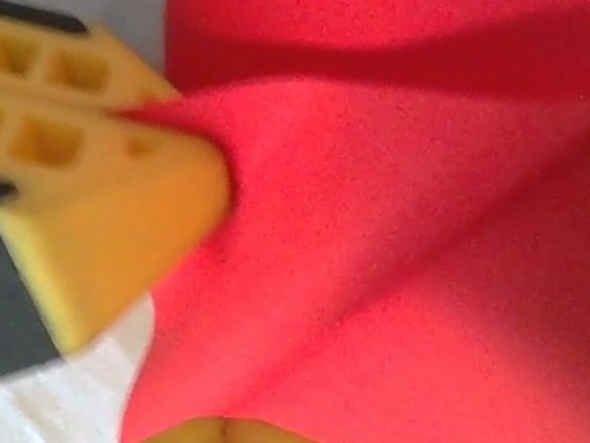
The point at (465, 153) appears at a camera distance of 0.105 metres.
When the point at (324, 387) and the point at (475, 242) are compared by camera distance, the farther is the point at (324, 387).
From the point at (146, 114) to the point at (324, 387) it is 0.056 metres.
